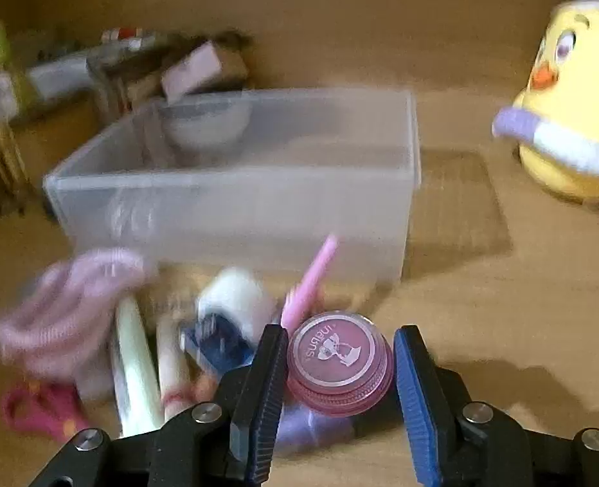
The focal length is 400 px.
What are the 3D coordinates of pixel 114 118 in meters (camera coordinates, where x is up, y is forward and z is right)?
(0.130, 0.372, -0.197)

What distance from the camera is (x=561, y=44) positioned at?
0.230 metres

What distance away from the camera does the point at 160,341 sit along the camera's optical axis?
196 mm

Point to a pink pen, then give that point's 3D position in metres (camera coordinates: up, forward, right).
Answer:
(310, 287), at (-0.022, 0.200, 0.006)

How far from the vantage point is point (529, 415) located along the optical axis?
0.501 ft

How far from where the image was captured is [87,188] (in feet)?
0.790

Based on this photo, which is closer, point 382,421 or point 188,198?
point 382,421

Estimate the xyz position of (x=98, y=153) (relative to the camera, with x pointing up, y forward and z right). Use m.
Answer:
(0.074, 0.298, -0.170)

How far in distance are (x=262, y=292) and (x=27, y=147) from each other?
28.0cm

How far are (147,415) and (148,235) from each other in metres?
0.141

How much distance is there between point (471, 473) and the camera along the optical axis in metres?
0.059

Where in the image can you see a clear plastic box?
[243, 174]

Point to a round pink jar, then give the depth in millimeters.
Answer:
(340, 362), 114 millimeters

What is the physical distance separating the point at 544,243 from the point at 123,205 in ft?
0.969

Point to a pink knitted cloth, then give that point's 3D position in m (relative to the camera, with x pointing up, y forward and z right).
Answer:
(69, 316), at (-0.039, 0.187, -0.125)

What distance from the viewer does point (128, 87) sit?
0.364 meters

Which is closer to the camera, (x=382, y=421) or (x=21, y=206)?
(x=382, y=421)

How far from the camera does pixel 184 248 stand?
260mm

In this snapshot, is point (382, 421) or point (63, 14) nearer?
point (382, 421)

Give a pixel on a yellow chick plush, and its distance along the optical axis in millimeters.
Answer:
(596, 110), 211 millimeters

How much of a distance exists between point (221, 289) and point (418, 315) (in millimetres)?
110

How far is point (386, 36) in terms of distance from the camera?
367mm
